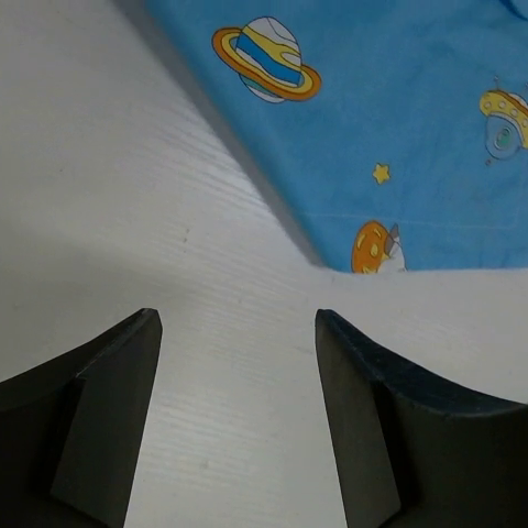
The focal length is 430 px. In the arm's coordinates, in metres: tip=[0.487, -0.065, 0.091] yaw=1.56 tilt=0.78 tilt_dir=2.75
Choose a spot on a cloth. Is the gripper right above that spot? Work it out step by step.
Cloth: at (400, 120)
Going straight down, the gripper lands at: (191, 279)
Error right in the image ≈ 0.118 m
Error up in the image ≈ 0.080 m
Image right, in the arm's axes = (cos(yaw), sin(yaw)) = (cos(1.56), sin(1.56)) = (0.011, 1.000)
Image up, in the arm's axes = (-sin(yaw), cos(yaw)) = (-1.000, 0.011)
Move = error right × image right + error up × image up = 0.118 × (0.011, 1.000) + 0.080 × (-1.000, 0.011) = (-0.079, 0.119) m
Target = tip + move = (0.487, -0.065) + (-0.079, 0.119) = (0.408, 0.054) m
Distance to move = √((-0.079)² + 0.119²) = 0.143 m
Lined up (within 0.02 m)? 0.143 ≥ 0.02, so no
